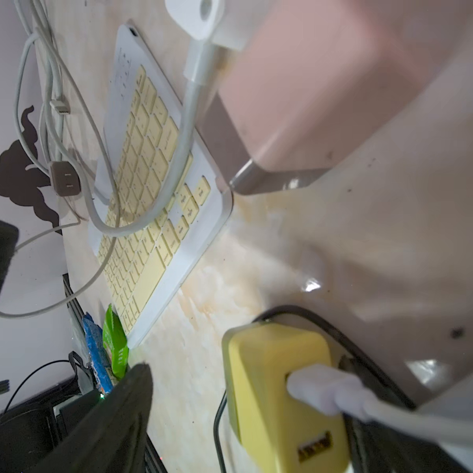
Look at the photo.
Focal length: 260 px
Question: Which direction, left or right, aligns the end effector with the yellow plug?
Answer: right

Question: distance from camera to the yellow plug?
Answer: 79 mm

